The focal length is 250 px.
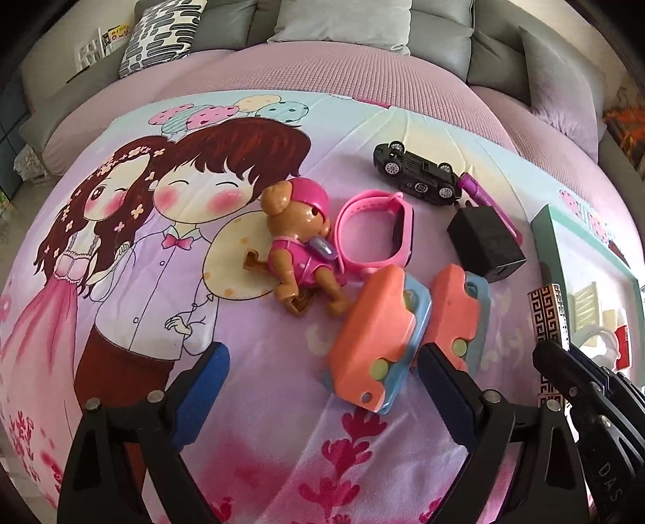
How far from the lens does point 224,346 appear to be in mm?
108

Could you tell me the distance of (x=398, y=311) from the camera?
0.372 ft

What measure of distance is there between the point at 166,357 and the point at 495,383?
0.20 meters

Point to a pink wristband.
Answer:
(375, 230)

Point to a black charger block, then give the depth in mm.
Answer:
(484, 242), 134 mm

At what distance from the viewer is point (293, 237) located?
0.430 feet

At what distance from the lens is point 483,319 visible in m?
0.12

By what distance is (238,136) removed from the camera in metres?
0.20

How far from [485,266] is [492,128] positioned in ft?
1.22

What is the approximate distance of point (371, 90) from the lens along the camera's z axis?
29.3 centimetres

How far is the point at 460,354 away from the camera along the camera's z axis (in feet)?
0.37

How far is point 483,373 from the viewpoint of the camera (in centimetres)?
12.3

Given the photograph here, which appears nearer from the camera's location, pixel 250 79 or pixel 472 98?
pixel 250 79

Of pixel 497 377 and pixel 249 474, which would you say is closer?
pixel 249 474

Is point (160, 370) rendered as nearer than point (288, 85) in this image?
Yes

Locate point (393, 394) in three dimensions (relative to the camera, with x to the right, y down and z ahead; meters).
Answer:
(0.034, 0.055, 0.106)

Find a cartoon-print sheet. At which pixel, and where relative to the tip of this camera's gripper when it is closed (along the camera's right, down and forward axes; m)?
(141, 282), offset (-0.122, -0.031, 0.006)

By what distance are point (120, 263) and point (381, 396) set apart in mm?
194

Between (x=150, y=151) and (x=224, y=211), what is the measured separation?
5.64 inches

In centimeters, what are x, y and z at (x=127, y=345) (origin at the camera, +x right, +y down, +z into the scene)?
(-12.3, 4.3, 11.7)

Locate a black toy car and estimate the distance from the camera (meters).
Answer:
(419, 173), 0.161 meters
